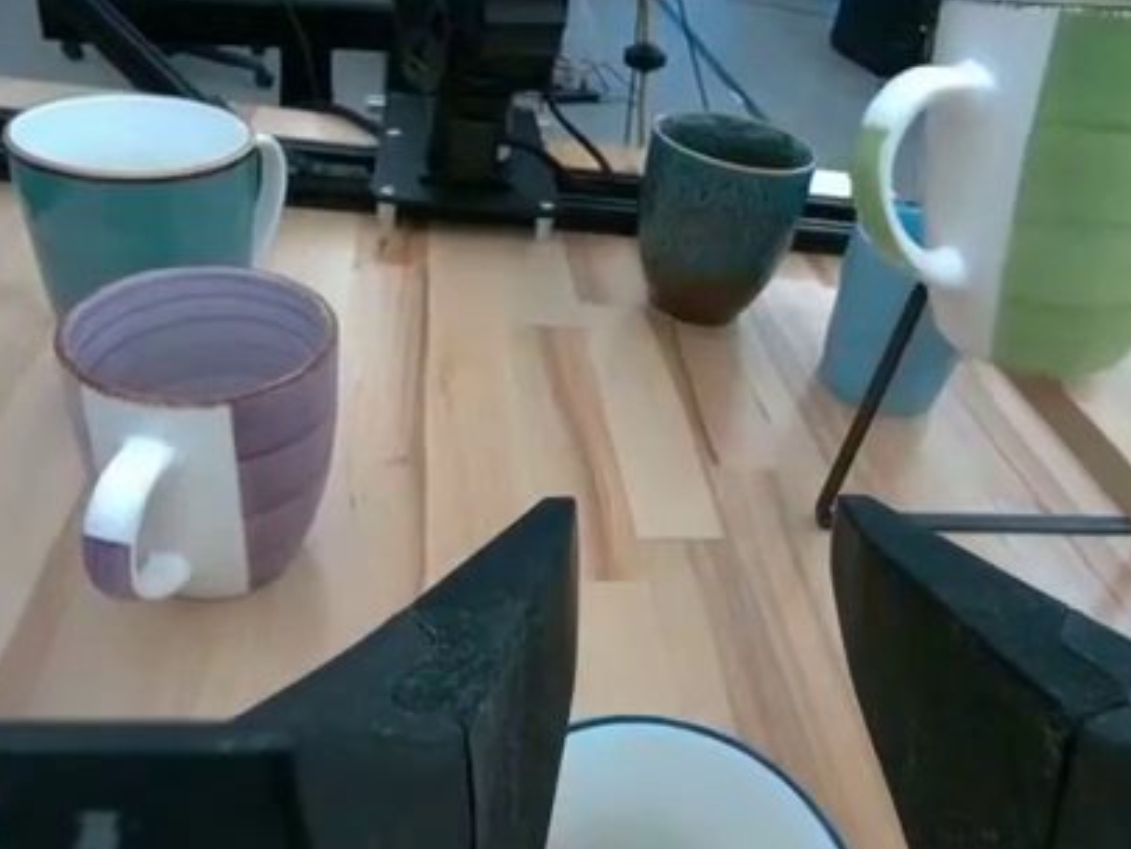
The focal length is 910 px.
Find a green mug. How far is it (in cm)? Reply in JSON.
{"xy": [149, 174], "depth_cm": 35.3}
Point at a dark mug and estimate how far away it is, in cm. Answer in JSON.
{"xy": [727, 168], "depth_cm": 50.4}
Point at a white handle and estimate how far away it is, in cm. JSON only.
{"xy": [138, 467], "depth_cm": 26.9}
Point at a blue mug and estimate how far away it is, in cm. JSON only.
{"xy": [875, 286], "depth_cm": 49.3}
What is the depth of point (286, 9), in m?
0.798
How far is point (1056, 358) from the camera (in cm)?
28.1
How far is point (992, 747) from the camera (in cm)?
7.0
